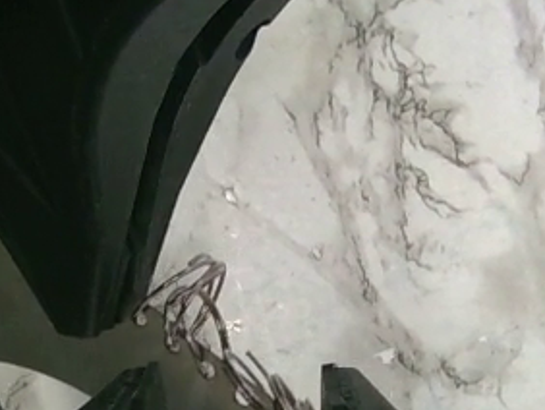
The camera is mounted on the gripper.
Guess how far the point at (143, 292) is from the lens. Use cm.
17 cm.
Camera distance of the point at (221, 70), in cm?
13 cm.
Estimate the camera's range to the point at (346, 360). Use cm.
31 cm.
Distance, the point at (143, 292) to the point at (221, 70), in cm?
6 cm.
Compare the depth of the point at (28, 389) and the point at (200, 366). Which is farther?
The point at (28, 389).
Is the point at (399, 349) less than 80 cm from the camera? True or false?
True.
